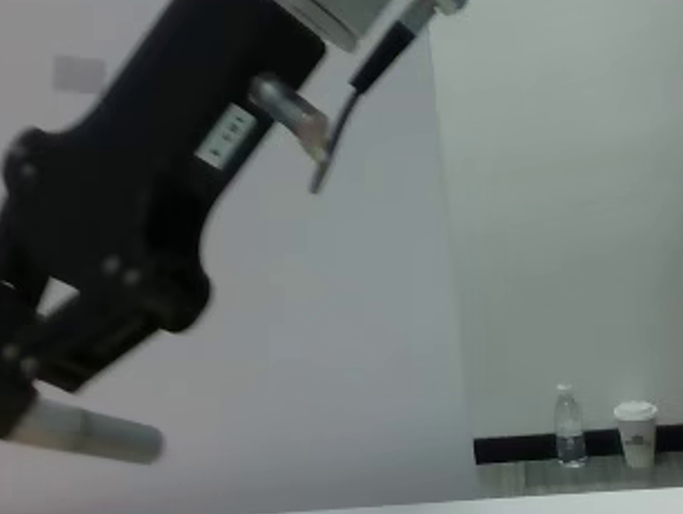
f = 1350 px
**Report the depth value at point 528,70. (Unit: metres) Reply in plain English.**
The distance between the lens and point 528,70 is 2.78m.

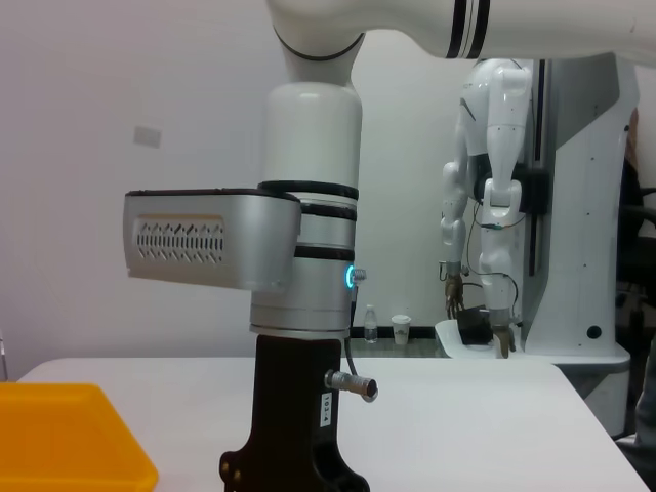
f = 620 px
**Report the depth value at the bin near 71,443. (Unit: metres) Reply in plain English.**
The distance between the lens and the bin near 71,443 is 0.39m.

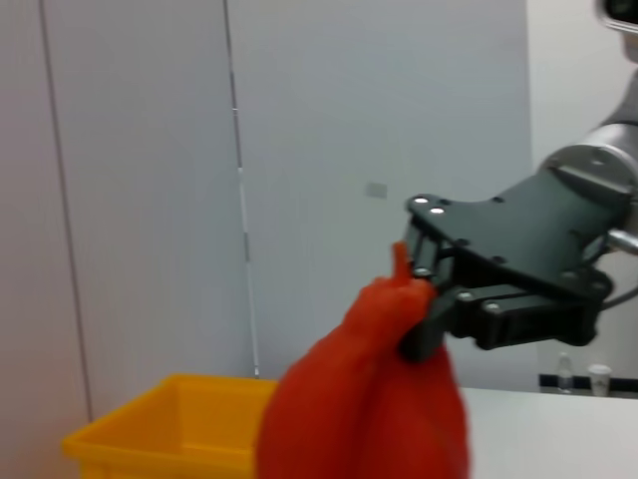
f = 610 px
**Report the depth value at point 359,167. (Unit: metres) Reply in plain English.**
The distance between the lens and point 359,167 is 0.84m.

